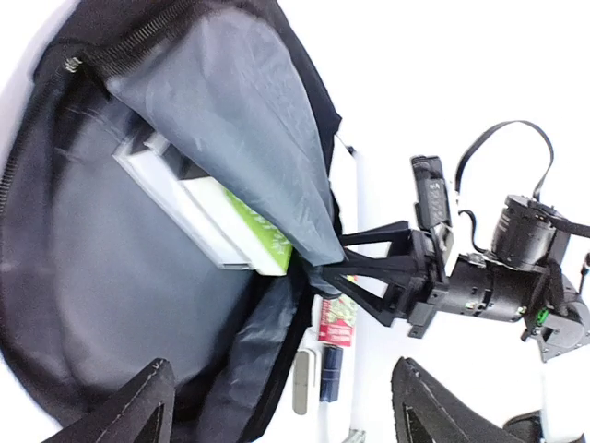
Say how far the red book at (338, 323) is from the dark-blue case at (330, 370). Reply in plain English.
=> Looks like 9 centimeters.
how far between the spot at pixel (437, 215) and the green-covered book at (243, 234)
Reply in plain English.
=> Close to 15 centimeters.
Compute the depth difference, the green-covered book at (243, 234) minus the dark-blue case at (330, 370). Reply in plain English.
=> Something like -26 centimeters.
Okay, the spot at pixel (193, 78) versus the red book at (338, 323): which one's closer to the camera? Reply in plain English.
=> Closer: the spot at pixel (193, 78)
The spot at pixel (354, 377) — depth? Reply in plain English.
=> 68 centimeters or so.
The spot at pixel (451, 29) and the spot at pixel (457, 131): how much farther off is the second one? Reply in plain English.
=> The spot at pixel (457, 131) is farther by 29 centimeters.
